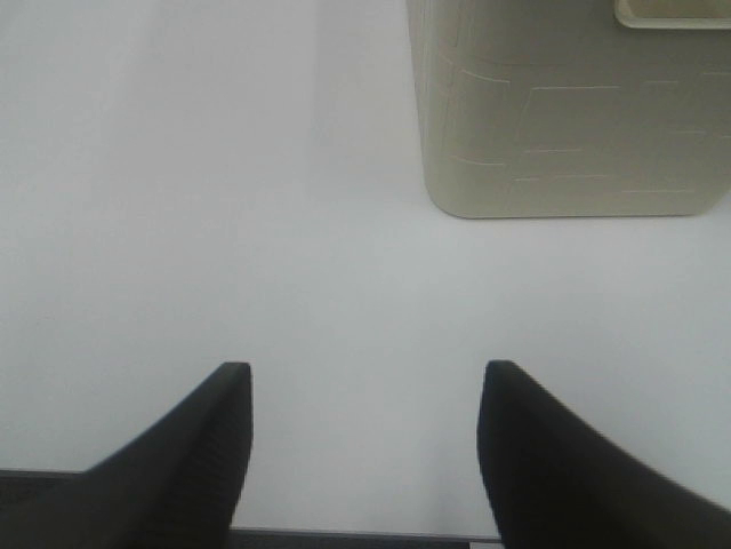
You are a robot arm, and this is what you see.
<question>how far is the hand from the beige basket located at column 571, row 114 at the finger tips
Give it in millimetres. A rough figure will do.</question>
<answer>247</answer>
